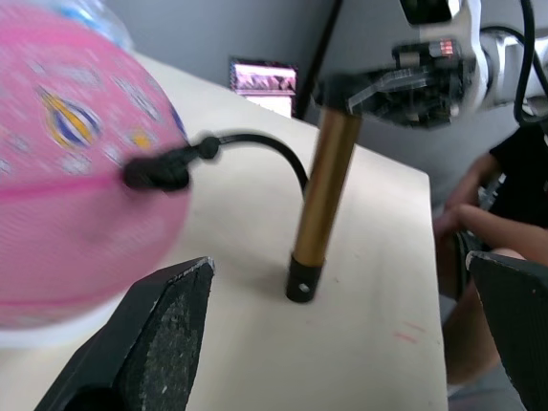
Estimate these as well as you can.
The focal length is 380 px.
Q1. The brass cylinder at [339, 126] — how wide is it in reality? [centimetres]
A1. Looks like 2.4 centimetres.

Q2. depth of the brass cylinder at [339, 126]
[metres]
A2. 0.240 metres, roughly.

